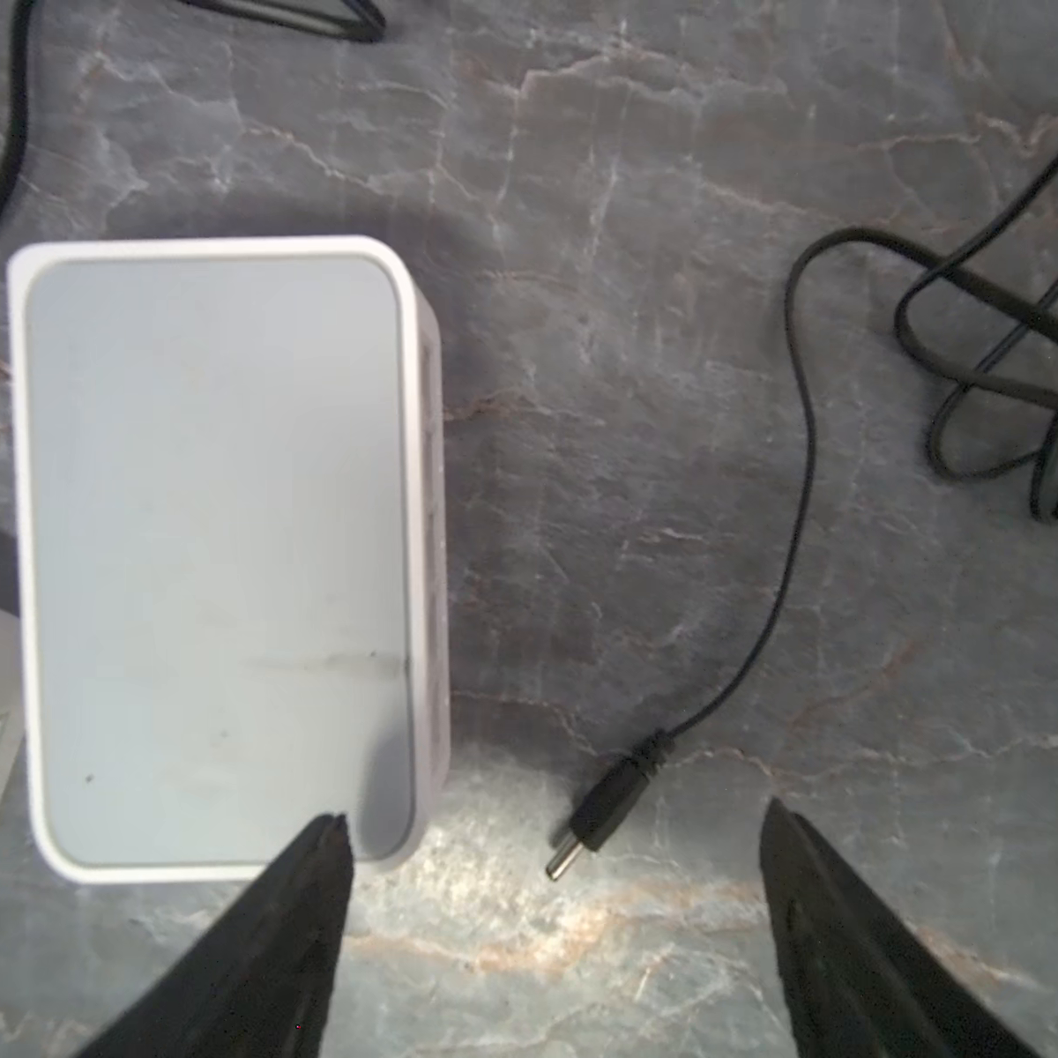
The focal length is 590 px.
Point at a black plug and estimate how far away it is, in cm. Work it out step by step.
Position in the image: (614, 795)
Endpoints: (547, 873), (669, 734)
Size in pixels = √((669 − 547)² + (873 − 734)²) = 185 px
Actual size ≈ 3.8 cm
Depth = focal length × actual size / size in pixels = 590 × 3.8 / 185 = 12.1 cm
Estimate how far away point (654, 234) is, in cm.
12.3
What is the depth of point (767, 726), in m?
0.13
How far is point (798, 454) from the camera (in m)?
0.12
